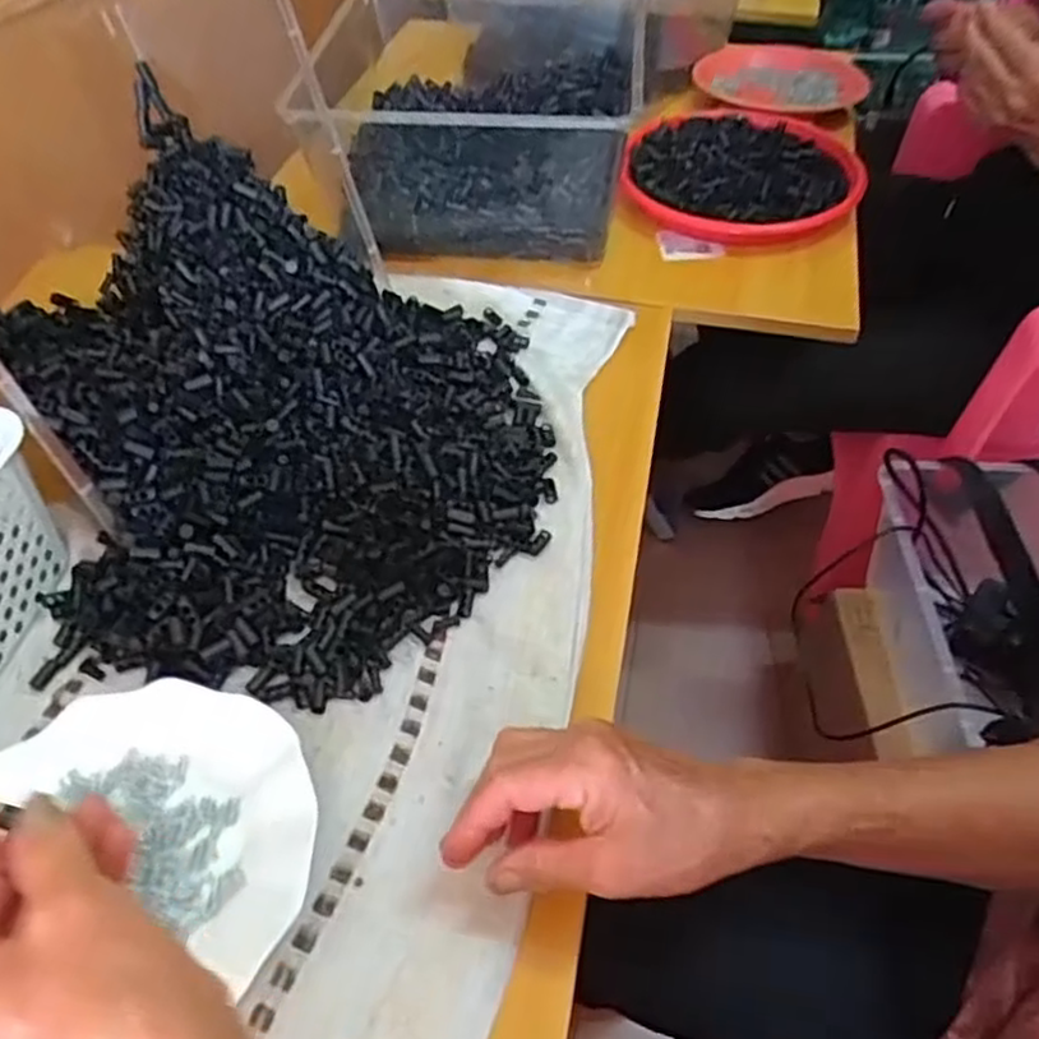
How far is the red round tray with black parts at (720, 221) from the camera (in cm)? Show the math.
Edges: (623, 158), (865, 191)
Real size ≈ 25.1 cm
Size in pixels = √((865 − 623)² + (191 − 158)²) = 244 px
Focal length ≈ 850 px
Depth = focal length × real size ÷ size in pixels = 850 × 25.1 ÷ 244 = 87.4 cm
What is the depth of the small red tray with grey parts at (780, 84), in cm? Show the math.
Edges: (691, 73), (870, 85)
Real size ≈ 21.7 cm
Size in pixels = √((870 − 691)² + (85 − 73)²) = 179 px
Depth = focal length × real size ÷ size in pixels = 850 × 21.7 ÷ 179 = 103.0 cm
